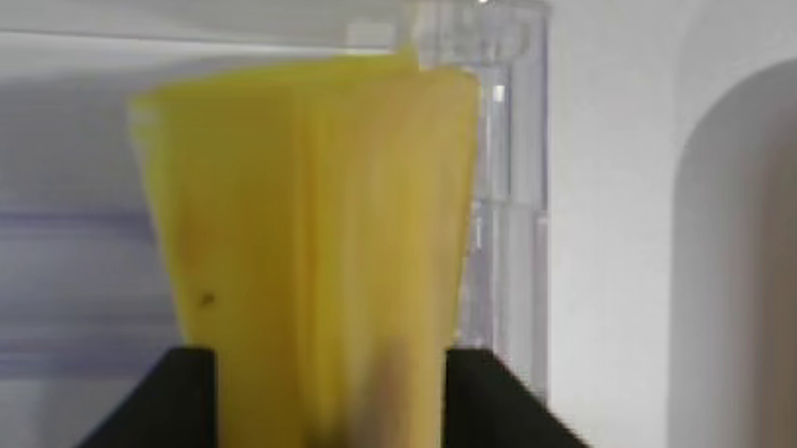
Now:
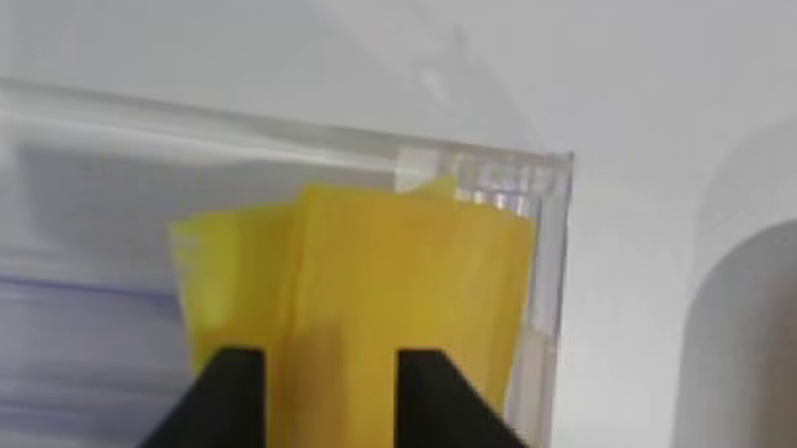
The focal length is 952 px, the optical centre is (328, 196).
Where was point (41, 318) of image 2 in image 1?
out of view
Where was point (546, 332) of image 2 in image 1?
[532, 203]
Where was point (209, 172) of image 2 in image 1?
[146, 73]
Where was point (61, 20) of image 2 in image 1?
out of view
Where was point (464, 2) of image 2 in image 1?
out of view
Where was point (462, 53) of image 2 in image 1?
out of view
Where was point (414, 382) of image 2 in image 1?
on the gripper
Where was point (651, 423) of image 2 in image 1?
[648, 294]
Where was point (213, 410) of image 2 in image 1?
on the gripper
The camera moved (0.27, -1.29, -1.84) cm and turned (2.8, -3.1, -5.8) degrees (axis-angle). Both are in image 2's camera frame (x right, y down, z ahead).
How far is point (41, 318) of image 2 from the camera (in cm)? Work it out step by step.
Match in image 1: out of view, so can't triangulate
Depth by eye ≈ 21.6 cm
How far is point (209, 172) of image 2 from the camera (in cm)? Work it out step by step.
Match in image 1: (146, 73)
Lens distortion: small
Without the rotation = (146, 73) rotated by (-2.8, 3.1, 5.8) degrees = (210, 106)
Shift in y = 106 - 172 = -66 px
Pixels from centre = 106 - 196 = -90 px
Depth = (focal length × move down - pixels from centre × move ahead) / shift = (952 × (-1.29) - (-90) × (-1.84)) / (-66) = (-1228.08 - 165.6) / (-66) = -1393.68 / (-66) = 21.1 cm
